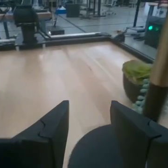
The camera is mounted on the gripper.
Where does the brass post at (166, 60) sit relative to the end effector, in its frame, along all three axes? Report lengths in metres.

0.047 m to the right, 0.036 m up and 0.002 m forward

